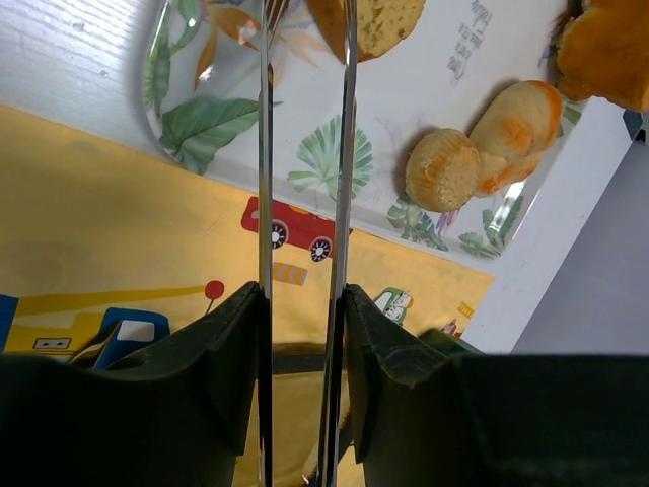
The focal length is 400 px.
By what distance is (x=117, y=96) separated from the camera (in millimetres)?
185

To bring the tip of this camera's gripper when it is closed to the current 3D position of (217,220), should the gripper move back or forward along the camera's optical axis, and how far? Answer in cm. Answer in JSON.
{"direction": "forward", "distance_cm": 9.5}

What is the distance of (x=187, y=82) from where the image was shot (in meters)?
0.20

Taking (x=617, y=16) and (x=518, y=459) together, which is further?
(x=617, y=16)

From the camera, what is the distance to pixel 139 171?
20.5 centimetres

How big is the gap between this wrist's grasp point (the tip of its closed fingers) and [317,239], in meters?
0.16

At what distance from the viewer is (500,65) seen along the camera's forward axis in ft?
1.10

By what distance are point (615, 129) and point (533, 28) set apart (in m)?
0.35

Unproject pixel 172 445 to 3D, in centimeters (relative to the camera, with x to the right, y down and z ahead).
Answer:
(-2.3, 3.2, 6.3)

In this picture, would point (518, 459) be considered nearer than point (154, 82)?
Yes

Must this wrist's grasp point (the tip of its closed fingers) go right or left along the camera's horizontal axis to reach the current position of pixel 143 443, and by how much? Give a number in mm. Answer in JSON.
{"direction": "left", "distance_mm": 20}

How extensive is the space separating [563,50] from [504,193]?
5.80 inches

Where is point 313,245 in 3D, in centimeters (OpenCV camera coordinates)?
(-0.2, -0.2, 30.5)

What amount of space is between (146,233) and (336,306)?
0.13 metres

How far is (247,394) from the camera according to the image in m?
0.12

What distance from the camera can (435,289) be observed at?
45.3 cm

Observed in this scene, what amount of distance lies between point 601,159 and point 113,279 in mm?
688

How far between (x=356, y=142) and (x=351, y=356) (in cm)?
19.7

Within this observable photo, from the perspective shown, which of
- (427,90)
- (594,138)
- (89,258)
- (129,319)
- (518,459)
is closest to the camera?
(518,459)

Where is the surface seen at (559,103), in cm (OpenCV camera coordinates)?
(20.4, -12.1, 33.1)

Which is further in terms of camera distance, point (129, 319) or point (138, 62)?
point (129, 319)

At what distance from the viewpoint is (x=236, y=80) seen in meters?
0.21

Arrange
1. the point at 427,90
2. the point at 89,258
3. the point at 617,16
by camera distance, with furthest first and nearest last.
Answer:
the point at 617,16 → the point at 427,90 → the point at 89,258

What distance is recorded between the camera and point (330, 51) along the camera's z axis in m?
0.24

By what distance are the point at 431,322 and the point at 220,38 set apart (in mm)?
390

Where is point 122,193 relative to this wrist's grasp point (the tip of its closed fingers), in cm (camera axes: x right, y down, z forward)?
(-9.5, -4.5, 5.5)

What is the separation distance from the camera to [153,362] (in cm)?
7.5
